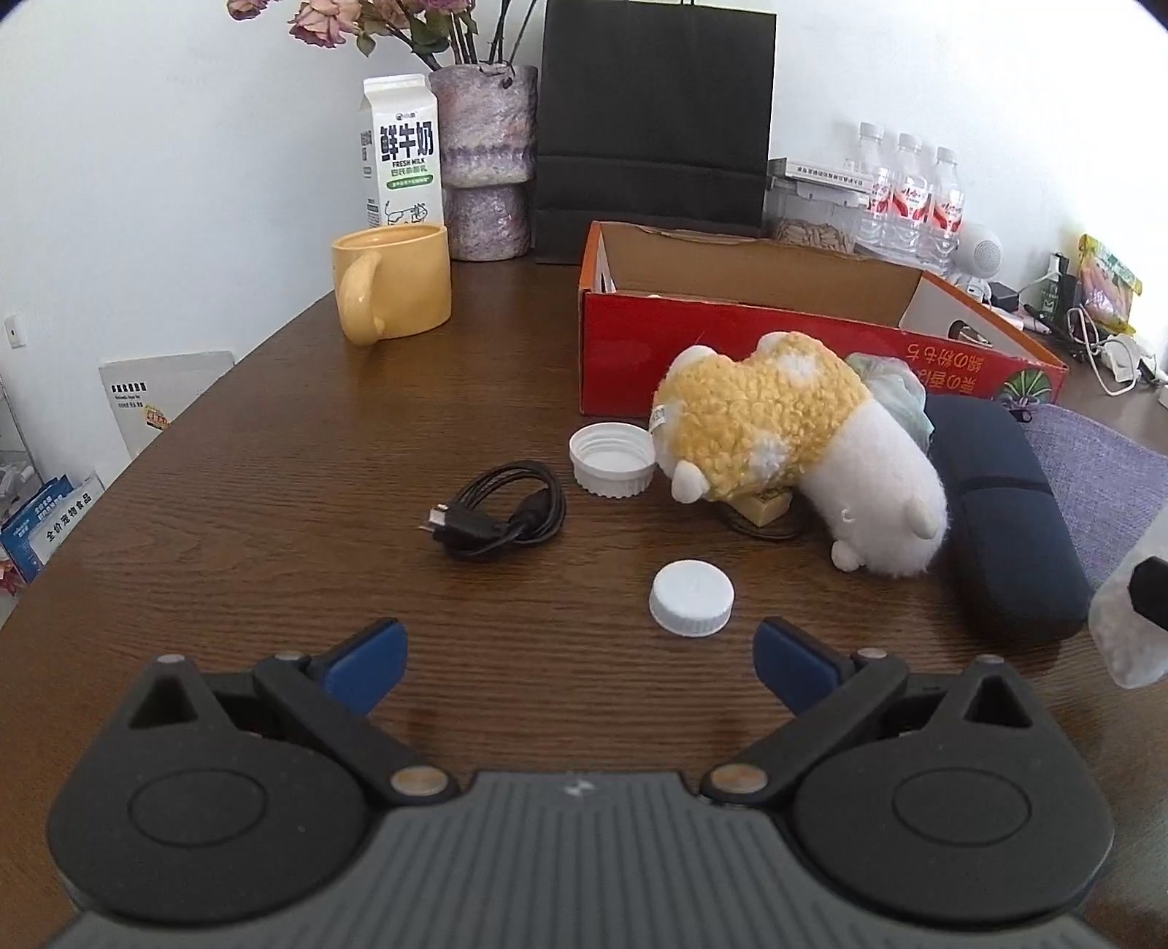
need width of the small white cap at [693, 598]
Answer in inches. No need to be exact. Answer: 1 in
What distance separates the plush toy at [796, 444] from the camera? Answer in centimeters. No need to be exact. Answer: 20 cm
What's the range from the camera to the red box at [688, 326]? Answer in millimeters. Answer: 262 mm
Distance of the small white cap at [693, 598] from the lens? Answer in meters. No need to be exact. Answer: 0.18 m
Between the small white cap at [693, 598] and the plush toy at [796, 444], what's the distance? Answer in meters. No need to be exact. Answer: 0.07 m
